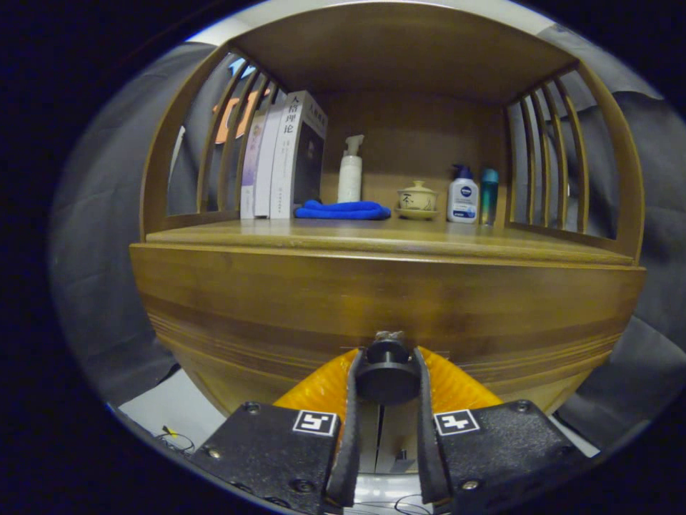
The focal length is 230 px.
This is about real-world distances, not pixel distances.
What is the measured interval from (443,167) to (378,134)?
0.162 metres

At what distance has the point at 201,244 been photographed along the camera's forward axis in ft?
0.544

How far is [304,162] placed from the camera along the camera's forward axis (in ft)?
1.204

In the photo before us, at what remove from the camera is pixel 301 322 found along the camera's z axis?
0.504 ft

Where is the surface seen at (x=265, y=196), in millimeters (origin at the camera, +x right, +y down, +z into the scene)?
(-129, -111, 345)

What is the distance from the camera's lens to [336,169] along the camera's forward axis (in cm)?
46.1

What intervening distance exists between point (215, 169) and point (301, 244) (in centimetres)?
26.6

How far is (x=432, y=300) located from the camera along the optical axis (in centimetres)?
13.3

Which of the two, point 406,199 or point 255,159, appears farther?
point 406,199

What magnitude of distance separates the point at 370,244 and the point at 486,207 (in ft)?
1.318

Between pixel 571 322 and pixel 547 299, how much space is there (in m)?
0.051

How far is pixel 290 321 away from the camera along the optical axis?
155 mm

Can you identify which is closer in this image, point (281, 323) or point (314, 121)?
point (281, 323)

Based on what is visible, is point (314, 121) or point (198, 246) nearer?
point (198, 246)

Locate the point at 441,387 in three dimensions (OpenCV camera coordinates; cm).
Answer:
(4.3, 7.2, 8.6)

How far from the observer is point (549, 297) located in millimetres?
115

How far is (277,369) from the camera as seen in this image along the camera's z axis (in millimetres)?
163

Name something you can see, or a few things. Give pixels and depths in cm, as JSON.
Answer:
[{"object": "round dark knob", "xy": [386, 372], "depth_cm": 10.2}, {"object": "white pump bottle", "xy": [350, 172], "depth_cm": 41.6}, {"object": "countertop", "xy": [371, 239], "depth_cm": 14.4}, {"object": "folded blue cloth", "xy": [342, 209], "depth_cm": 34.1}, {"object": "white lotion bottle", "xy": [462, 197], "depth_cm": 39.3}, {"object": "lidded ceramic cup", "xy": [418, 199], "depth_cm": 37.5}]
